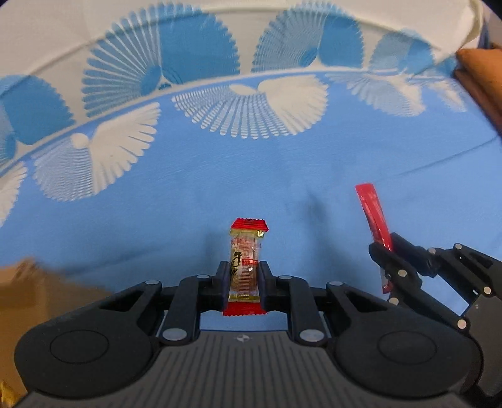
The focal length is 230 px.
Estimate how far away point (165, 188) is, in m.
0.28
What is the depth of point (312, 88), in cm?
36.4
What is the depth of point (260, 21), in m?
0.29
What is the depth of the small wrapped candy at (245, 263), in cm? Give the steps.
Real size ≈ 6.7 cm
Edges: (244, 315), (246, 218)
Size in pixels = √((246 − 244)² + (315 − 218)²) = 97 px
Distance = focal length × real size ÷ size in pixels = 230 × 6.7 ÷ 97 = 15.9 cm
